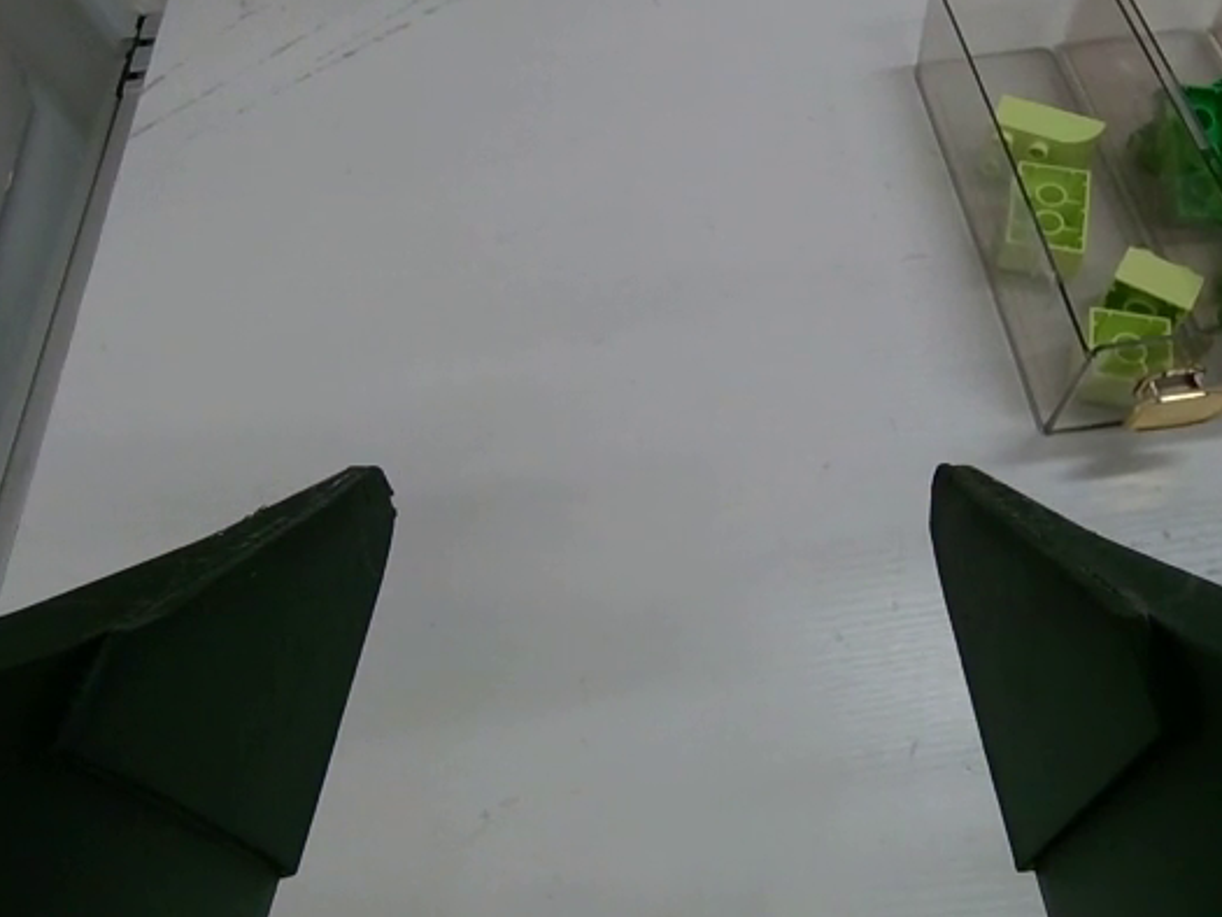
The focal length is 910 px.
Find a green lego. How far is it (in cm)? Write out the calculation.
Location: (1151, 285)
Opposite edges: (1115, 274), (1192, 308)
Apparent size = sqrt((1192 - 1115)^2 + (308 - 274)^2) = 84 px
Real size ≈ 3.2 cm
Depth = focal length * real size / apparent size = 910 * 3.2 / 84 = 34.7 cm
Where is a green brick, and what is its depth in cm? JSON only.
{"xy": [1109, 382], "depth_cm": 33.7}
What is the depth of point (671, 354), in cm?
39.9
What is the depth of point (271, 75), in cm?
50.7
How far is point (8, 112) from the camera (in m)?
0.57
